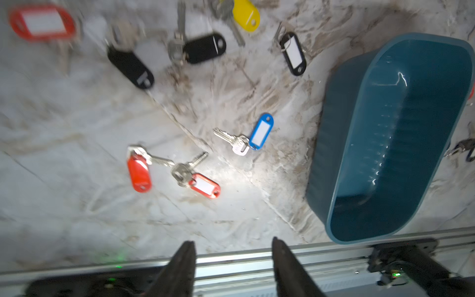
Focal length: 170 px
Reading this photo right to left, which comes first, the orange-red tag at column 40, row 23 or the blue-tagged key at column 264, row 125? the blue-tagged key
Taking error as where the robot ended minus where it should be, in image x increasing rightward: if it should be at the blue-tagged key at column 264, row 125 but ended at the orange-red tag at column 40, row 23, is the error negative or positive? negative
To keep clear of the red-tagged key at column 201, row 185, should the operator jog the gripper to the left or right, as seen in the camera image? right
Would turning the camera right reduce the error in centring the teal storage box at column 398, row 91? yes
